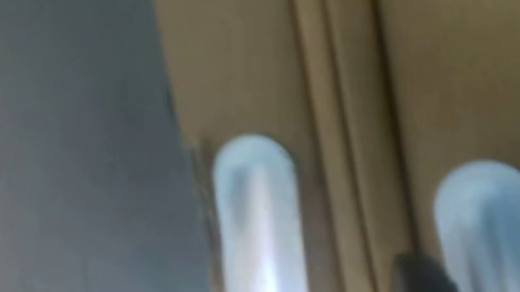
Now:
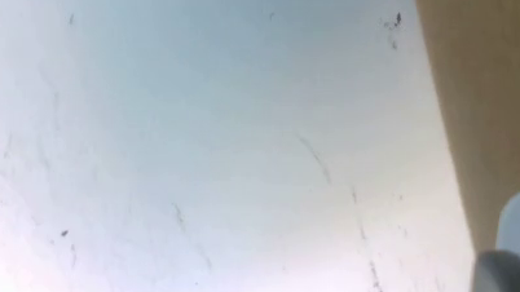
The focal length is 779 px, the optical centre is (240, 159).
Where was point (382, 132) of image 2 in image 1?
out of view
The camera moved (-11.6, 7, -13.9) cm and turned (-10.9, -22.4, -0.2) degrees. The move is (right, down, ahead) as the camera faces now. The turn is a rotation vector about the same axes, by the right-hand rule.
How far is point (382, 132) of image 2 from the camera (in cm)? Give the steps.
Same point in image 1: out of view, so can't triangulate
Estimated depth ≈ 33.7 cm
